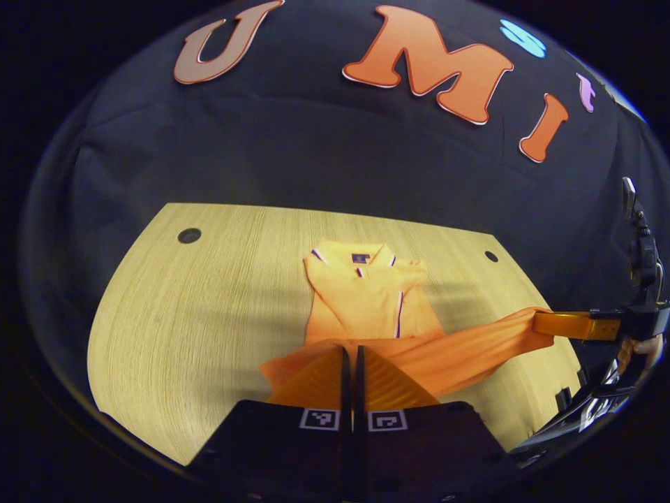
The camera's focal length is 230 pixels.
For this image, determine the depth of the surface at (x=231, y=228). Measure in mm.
Approximately 508 mm
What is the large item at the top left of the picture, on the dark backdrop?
A letter U
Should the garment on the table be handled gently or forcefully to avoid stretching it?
Gently
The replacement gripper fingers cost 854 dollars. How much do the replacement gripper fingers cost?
The replacement gripper fingers cost 854 dollars.
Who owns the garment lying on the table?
Can't tell from the photo
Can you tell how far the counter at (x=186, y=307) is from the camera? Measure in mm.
Approximately 311 mm
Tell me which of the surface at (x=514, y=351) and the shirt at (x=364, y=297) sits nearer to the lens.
The surface at (x=514, y=351)
